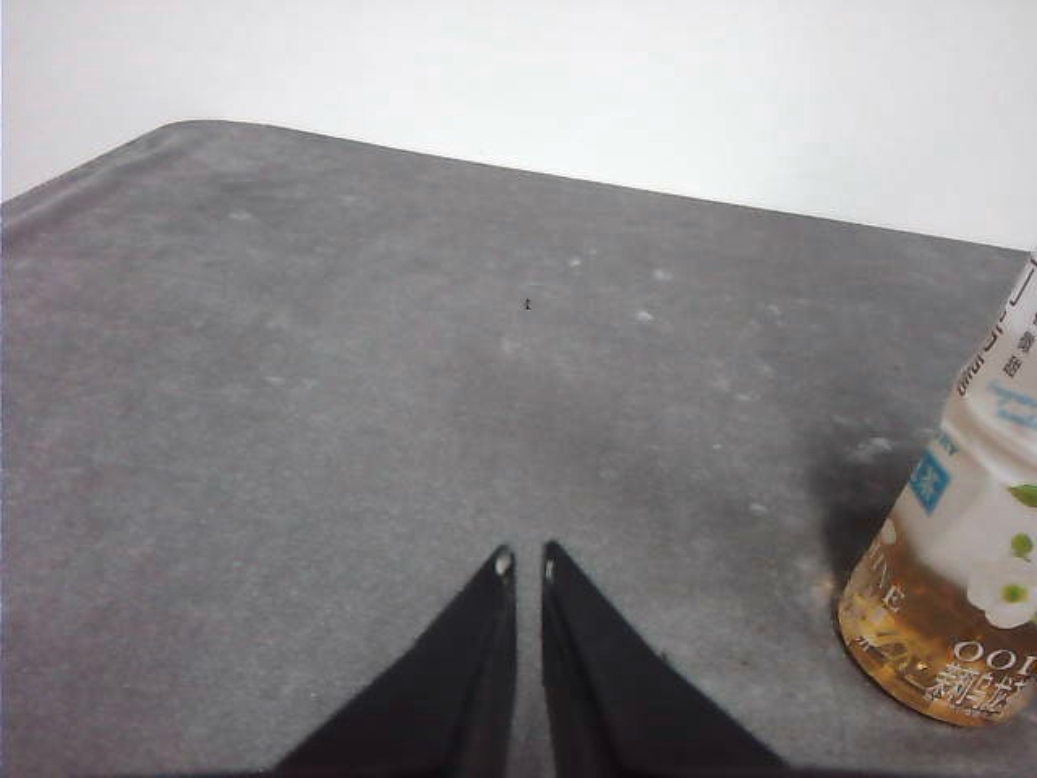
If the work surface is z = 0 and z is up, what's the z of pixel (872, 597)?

3.1 cm

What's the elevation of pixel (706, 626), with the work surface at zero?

0.0 cm

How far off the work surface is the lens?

21.7 cm

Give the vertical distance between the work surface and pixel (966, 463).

9.8 cm

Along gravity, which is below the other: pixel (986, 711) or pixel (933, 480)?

pixel (986, 711)

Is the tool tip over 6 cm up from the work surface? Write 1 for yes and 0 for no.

1

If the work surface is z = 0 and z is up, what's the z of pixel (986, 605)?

6.2 cm

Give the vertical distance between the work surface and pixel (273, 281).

0.0 cm

